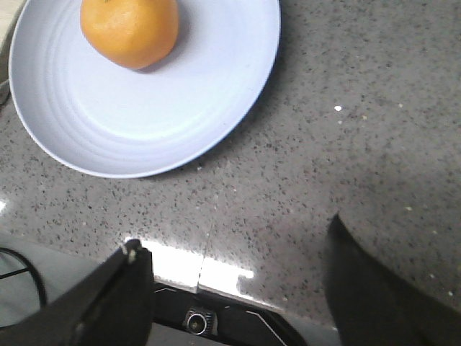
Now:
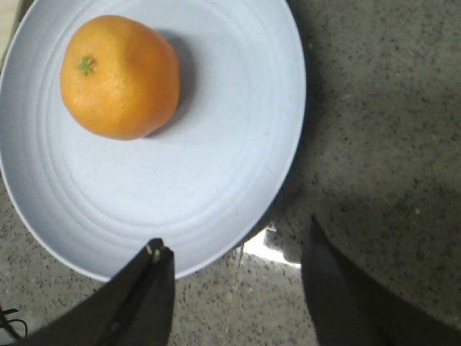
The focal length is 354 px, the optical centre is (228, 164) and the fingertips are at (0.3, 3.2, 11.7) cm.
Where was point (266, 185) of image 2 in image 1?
[247, 100]
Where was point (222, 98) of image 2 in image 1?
[212, 41]
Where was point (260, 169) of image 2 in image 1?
[243, 91]
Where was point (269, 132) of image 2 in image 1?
[250, 64]
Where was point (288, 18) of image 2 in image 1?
out of view
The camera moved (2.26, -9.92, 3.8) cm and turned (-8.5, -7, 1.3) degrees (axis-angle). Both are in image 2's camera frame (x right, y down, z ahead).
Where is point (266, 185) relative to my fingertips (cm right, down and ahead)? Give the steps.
Same point in image 1: (247, 100)
Lens distortion: small
With the camera's turn undone = (247, 100) rotated by (8.5, 7, -1.3) degrees = (290, 41)
Disparity in y = 41 - 185 = -144 px
Pixels from centre = 41 - 164 = -123 px
Depth = (focal length · move down - pixels from centre · move ahead) / disparity = (354 · (-9.92) - (-123) · 3.8) / (-144) = (-3511.68 - (-467.4)) / (-144) = -3044.28 / (-144) = 21.1 cm
Right of the camera = (x - centre x) · depth / focal length = (266 - 228) · 21.1 / 354 = 2.3 cm
Down from the camera = (y - centre y) · depth / focal length = (185 - 164) · 21.1 / 354 = 1.3 cm
From the fingertips = (right, down, depth) - fingertips = (2.3, 1.3, 21.1) - (0.3, 3.2, 11.7) = (2.0, -1.9, 9.4) cm
Would the fingertips close on that exact spot? no
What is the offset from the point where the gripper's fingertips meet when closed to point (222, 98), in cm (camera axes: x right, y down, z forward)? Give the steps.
Same point in image 1: (212, 41)
Lens distortion: small
With the camera's turn undone = (212, 41) rotated by (8.5, 7, -1.3) degrees = (252, -22)
Disparity in y = -22 - 98 = -120 px
Pixels from centre = -22 - 164 = -186 px
Depth = (focal length · move down - pixels from centre · move ahead) / disparity = (354 · (-9.92) - (-186) · 3.8) / (-120) = (-3511.68 - (-706.8)) / (-120) = -2804.88 / (-120) = 23.4 cm
Right of the camera = (x - centre x) · depth / focal length = (222 - 228) · 23.4 / 354 = -0.4 cm
Down from the camera = (y - centre y) · depth / focal length = (98 - 164) · 23.4 / 354 = -4.4 cm
From the fingertips = (right, down, depth) - fingertips = (-0.4, -4.4, 23.4) - (0.3, 3.2, 11.7) = (-0.7, -7.6, 11.7) cm
Would the fingertips close on that exact spot? no
